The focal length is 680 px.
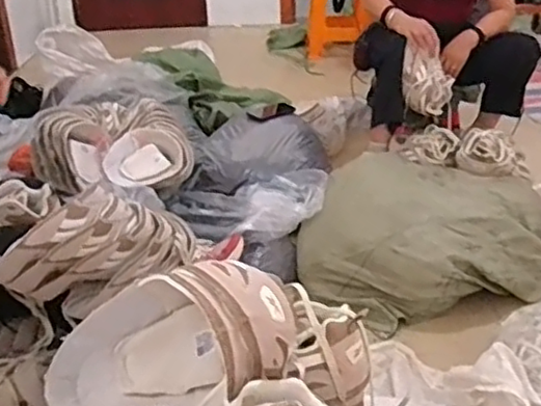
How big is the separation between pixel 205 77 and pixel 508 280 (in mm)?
1519

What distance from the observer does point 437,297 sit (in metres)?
1.42

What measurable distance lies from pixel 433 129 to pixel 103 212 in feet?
3.68

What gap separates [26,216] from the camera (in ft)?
3.95

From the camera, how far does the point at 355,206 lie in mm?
1563

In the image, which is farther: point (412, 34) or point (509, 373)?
point (412, 34)

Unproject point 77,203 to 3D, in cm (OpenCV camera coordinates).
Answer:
(-30.4, 0.0, 107.5)

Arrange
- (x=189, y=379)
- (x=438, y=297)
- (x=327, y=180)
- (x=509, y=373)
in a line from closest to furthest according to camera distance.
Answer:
(x=189, y=379), (x=509, y=373), (x=438, y=297), (x=327, y=180)

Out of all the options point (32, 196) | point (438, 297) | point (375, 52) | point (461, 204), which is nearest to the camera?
point (32, 196)

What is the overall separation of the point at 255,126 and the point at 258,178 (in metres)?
0.32

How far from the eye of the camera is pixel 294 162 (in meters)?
1.87

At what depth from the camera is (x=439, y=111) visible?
191.0 centimetres

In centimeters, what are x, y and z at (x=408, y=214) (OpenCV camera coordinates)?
(31.7, 2.6, 154.4)

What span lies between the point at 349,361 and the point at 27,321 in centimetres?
70.5

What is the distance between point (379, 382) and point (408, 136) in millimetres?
905

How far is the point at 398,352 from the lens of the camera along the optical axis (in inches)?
52.34

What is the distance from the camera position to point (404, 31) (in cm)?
189.4

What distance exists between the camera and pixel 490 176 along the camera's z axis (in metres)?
1.74

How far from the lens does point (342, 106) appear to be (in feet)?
7.81

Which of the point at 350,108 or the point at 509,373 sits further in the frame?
the point at 350,108

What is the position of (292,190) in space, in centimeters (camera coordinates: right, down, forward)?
(5.6, -3.2, 173.5)

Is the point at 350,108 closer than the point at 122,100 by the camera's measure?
No

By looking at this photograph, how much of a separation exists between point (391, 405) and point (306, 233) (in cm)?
53.2
